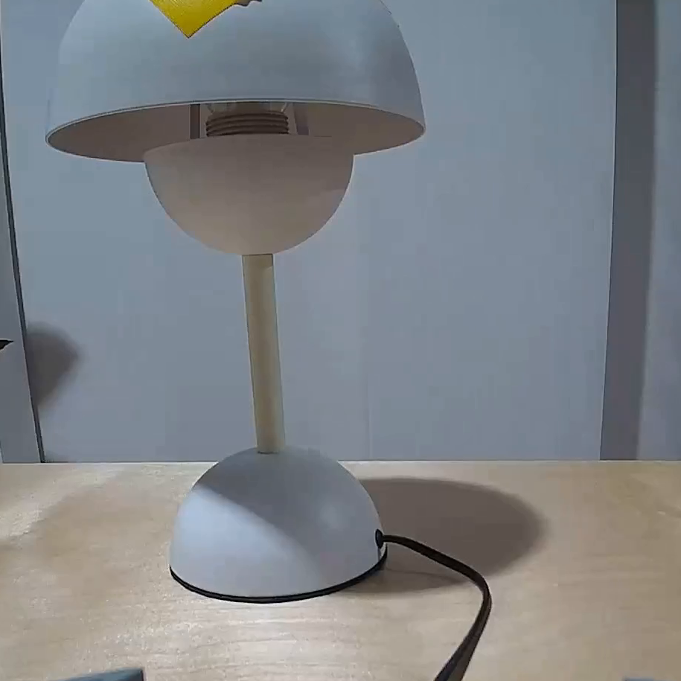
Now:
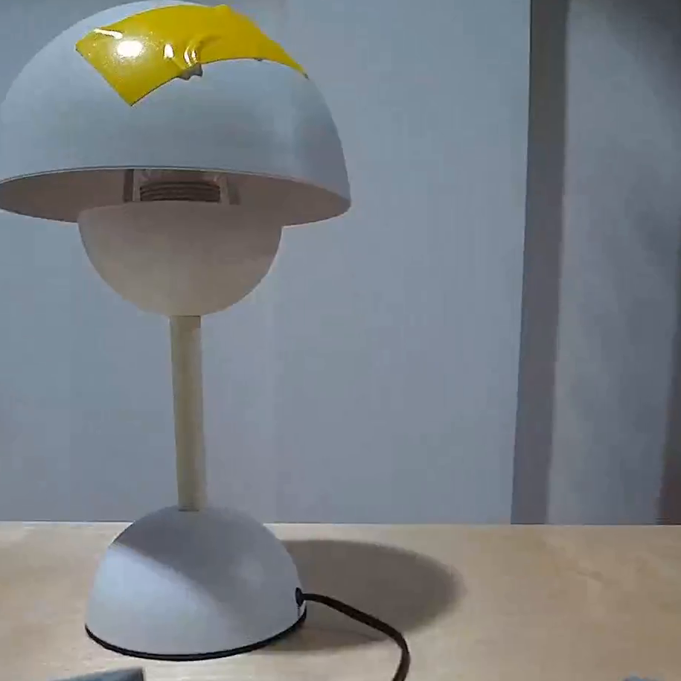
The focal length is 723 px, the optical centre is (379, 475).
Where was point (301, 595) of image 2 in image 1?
[381, 537]
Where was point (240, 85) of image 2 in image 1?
[302, 8]
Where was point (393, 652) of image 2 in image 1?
[474, 595]
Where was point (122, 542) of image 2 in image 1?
[202, 485]
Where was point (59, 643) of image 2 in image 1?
[143, 586]
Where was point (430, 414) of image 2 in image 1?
[515, 346]
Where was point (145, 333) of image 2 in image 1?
[226, 271]
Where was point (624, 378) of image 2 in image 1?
out of view
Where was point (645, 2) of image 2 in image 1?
out of view
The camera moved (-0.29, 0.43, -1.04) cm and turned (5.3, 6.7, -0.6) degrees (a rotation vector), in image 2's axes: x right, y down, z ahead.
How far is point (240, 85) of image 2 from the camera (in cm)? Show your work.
Same point in image 1: (302, 8)
Lens distortion: too large to triangulate
Depth ≈ 30.1 cm
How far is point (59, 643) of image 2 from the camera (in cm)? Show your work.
Same point in image 1: (143, 586)
Lens distortion: too large to triangulate
Depth ≈ 36.5 cm
